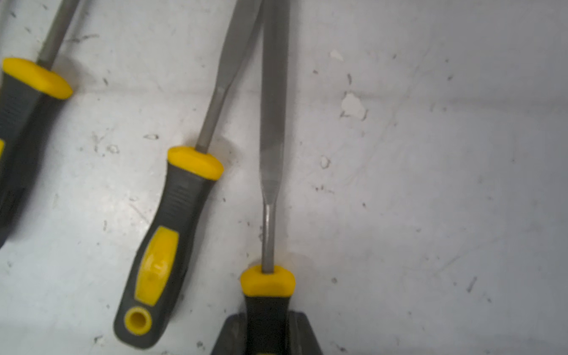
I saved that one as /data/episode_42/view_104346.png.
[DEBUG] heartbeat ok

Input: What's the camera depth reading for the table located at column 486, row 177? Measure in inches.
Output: 3.8
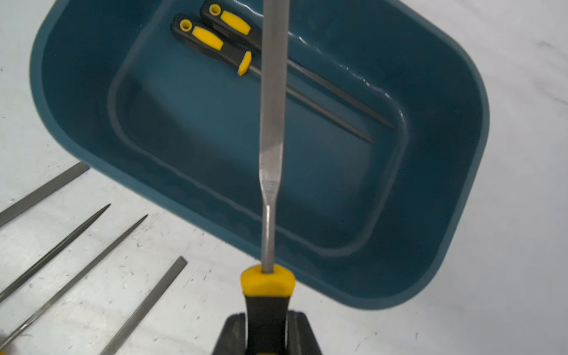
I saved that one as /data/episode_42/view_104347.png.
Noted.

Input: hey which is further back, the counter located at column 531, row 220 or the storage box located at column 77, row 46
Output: counter
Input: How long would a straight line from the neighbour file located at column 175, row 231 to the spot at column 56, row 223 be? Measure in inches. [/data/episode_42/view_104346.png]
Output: 1.9
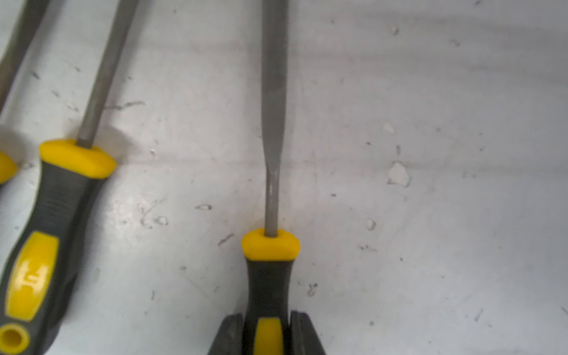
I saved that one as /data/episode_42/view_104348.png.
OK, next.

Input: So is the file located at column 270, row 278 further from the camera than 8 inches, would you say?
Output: No
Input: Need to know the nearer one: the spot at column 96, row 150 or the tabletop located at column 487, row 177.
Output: spot at column 96, row 150
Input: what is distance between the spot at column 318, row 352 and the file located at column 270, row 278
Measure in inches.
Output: 0.8
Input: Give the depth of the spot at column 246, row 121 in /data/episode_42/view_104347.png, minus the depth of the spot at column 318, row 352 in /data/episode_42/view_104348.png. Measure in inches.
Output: 5.5
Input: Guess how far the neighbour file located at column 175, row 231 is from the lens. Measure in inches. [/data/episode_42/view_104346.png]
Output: 3.2
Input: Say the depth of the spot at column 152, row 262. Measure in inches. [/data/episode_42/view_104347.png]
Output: 7.8
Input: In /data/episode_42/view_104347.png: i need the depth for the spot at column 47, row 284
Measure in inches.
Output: 7.2
